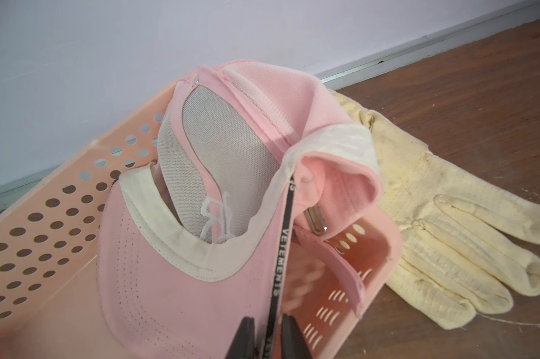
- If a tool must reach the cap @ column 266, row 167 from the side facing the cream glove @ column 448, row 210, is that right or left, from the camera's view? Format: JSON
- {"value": "right"}
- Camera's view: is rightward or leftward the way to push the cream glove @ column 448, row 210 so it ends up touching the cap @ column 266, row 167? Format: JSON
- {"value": "leftward"}
